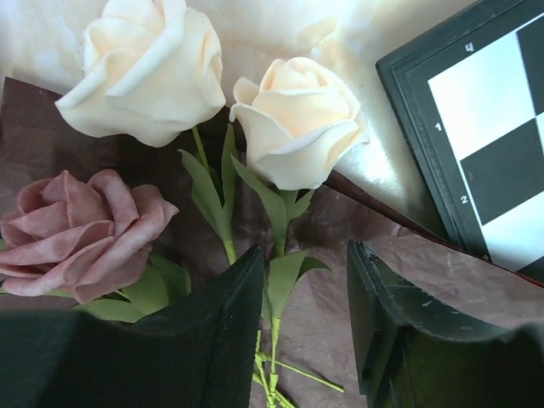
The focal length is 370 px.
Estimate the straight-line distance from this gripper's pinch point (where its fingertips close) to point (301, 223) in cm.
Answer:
1.3

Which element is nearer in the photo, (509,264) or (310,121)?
(310,121)

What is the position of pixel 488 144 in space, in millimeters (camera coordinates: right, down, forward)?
(87, -24, 138)

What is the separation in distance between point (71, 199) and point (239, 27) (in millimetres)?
80

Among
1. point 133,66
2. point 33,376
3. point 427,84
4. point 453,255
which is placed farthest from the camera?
point 453,255

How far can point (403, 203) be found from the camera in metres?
0.166

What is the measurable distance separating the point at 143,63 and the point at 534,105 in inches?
5.53

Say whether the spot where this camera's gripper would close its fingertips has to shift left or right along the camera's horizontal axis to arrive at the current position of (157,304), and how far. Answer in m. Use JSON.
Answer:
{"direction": "left", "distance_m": 0.058}

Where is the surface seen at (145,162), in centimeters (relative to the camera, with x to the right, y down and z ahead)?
(-4.7, -1.6, 14.4)

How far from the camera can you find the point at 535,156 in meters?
0.142

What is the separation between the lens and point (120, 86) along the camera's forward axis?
100 millimetres

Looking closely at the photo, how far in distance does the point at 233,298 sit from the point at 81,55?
0.333 ft

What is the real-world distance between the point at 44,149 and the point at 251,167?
74 mm

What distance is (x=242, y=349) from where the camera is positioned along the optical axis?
0.304 ft

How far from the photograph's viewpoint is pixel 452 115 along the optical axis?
0.433 ft

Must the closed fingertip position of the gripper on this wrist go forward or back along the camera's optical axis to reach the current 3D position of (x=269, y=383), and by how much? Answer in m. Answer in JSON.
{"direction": "forward", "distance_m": 0.039}

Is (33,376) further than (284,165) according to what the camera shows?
No

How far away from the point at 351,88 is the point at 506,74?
5.8 cm

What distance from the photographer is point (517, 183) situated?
0.147m

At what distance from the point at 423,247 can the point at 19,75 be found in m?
0.163

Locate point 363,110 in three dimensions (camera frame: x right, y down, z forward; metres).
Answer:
(0.038, -0.039, 0.148)

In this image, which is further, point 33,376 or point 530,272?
point 530,272

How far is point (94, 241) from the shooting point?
108 millimetres

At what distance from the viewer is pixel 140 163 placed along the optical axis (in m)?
0.144

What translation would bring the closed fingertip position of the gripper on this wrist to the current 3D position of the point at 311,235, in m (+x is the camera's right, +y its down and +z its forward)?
(0.002, -0.006, 0.008)

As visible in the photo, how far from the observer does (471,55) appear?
124 millimetres

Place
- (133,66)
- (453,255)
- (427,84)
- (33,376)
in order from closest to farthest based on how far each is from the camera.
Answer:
(33,376)
(133,66)
(427,84)
(453,255)
